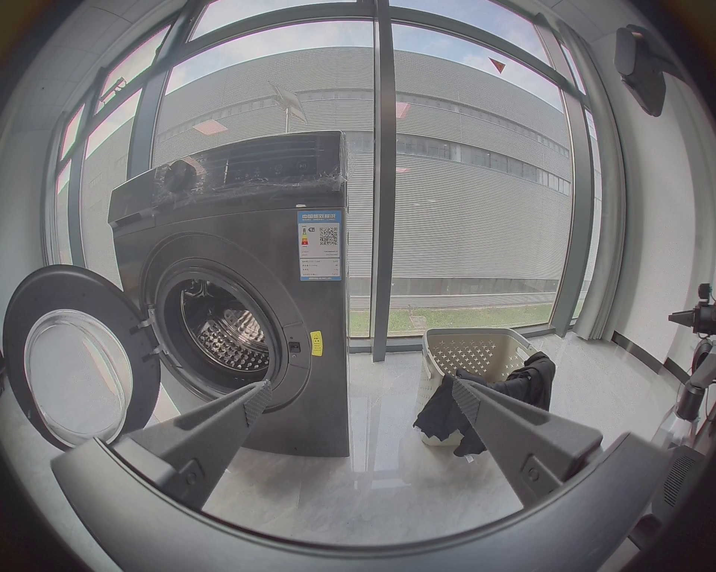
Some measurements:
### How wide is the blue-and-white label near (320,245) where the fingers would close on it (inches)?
2.6 inches.

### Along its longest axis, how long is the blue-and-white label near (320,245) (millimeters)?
109 millimeters.

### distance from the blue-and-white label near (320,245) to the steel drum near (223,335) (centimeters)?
40.0 centimeters.

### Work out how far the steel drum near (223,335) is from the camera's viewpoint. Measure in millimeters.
453 millimeters.

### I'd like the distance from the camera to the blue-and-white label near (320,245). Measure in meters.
0.287 meters.

